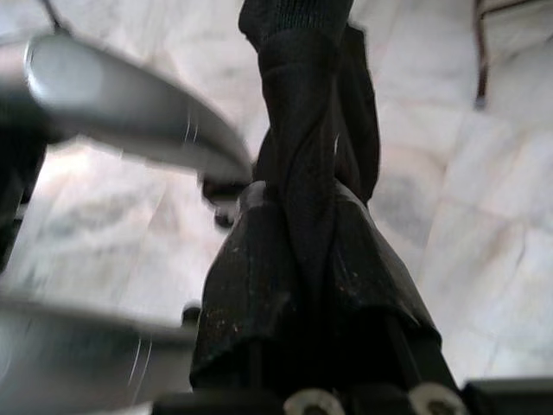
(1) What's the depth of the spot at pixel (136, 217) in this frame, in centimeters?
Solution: 94.7 cm
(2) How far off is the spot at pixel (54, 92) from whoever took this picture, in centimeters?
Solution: 25.0 cm
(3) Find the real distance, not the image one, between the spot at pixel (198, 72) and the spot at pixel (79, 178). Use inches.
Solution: 18.8 in
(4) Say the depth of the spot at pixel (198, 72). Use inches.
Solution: 41.2 in
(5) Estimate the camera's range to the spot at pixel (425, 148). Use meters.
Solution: 0.887 m
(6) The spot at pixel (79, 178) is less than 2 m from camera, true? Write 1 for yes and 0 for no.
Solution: 1
